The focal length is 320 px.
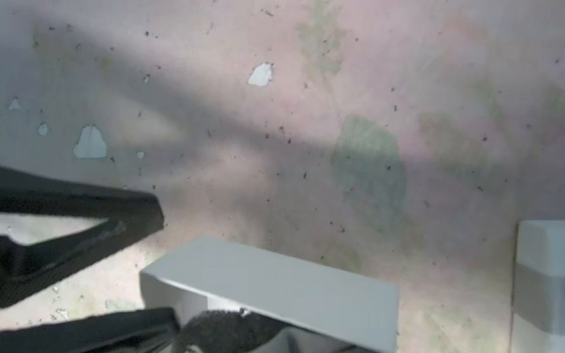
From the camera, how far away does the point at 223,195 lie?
16.0 centimetres

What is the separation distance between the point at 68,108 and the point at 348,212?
159 mm

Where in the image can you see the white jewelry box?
(271, 274)

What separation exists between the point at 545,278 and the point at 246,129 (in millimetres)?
134

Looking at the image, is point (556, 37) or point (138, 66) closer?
point (556, 37)

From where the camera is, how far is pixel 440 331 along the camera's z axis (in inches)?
5.64

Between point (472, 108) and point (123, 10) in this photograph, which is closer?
point (472, 108)

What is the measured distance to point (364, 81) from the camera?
149 millimetres

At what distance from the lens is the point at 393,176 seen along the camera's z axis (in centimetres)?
14.7

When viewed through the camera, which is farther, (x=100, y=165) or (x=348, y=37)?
(x=100, y=165)

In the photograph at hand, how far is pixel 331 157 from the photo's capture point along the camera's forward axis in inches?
5.94

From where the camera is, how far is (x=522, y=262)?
13.2 cm

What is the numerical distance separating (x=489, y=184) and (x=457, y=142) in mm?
21

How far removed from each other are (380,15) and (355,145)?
5.2 cm

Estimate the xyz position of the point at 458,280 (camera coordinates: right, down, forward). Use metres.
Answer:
(0.078, 0.044, 0.142)

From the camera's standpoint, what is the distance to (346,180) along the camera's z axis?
0.150m

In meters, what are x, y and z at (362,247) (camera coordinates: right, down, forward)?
(0.037, 0.031, 0.149)

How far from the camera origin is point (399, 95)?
146 mm
